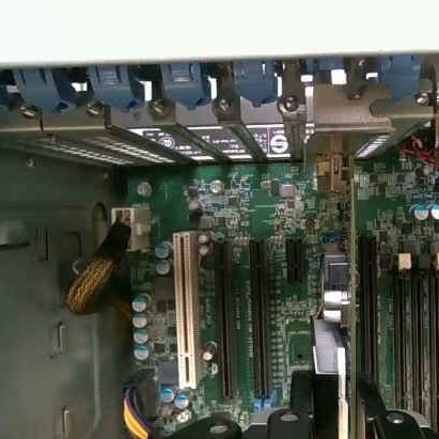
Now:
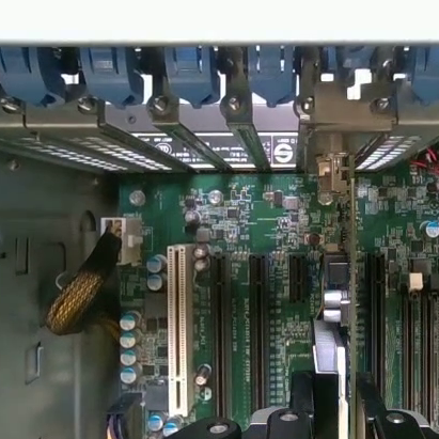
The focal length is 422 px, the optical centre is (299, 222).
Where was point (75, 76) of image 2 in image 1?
[84, 84]
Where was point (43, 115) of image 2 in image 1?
[57, 120]
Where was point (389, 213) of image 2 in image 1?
[380, 197]
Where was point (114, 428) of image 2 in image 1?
[130, 399]
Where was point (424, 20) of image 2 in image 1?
[375, 35]
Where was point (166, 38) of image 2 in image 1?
[159, 57]
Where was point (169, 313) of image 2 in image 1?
[176, 295]
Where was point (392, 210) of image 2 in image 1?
[383, 195]
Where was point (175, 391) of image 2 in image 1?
[184, 366]
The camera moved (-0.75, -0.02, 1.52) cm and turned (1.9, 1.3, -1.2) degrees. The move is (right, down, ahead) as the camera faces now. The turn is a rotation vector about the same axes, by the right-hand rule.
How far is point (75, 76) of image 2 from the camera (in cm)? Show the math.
Match in image 1: (84, 84)
Lens distortion: small
Corrected for the turn = (84, 84) rotated by (-1.9, -1.3, 1.2) degrees = (77, 93)
Shift in y = 93 - 76 = 17 px
Pixels from centre = 93 - 222 = -129 px
Depth = (focal length * move down - pixels from centre * move ahead) / shift = (422 * (-0.02) - (-129) * 1.52) / 17 = (-8.44 - (-196.08)) / 17 = 187.64 / 17 = 11.0 cm
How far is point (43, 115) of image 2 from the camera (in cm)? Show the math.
Match in image 1: (57, 120)
Lens distortion: small
Corrected for the turn = (57, 120) rotated by (-1.9, -1.3, 1.2) degrees = (48, 128)
Shift in y = 128 - 115 = 13 px
Pixels from centre = 128 - 222 = -94 px
Depth = (focal length * move down - pixels from centre * move ahead) / shift = (422 * (-0.02) - (-94) * 1.52) / 13 = (-8.44 - (-142.88)) / 13 = 134.44 / 13 = 10.3 cm
